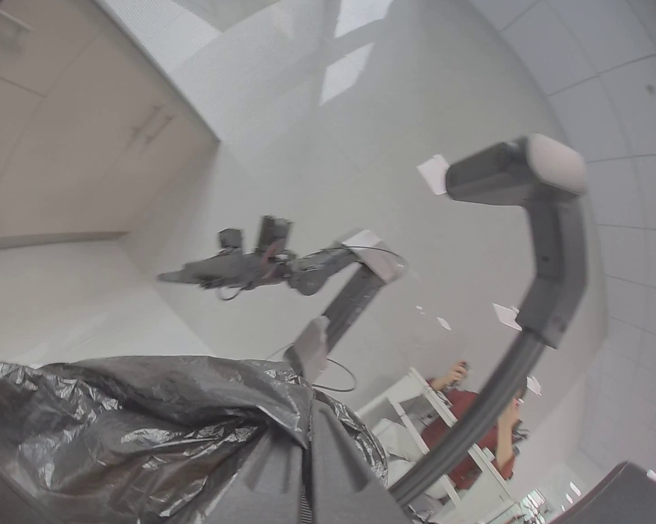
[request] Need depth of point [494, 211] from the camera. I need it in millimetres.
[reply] In this image, the depth of point [494, 211] is roughly 1221 mm.
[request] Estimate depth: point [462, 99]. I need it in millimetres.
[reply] The depth of point [462, 99] is 1134 mm.
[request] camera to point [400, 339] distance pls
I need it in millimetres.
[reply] The distance from the camera to point [400, 339] is 1266 mm.
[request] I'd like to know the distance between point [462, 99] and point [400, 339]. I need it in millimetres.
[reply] The estimated distance from point [400, 339] to point [462, 99] is 1461 mm.
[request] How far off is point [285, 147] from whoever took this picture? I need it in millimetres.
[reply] The depth of point [285, 147] is 1057 mm.
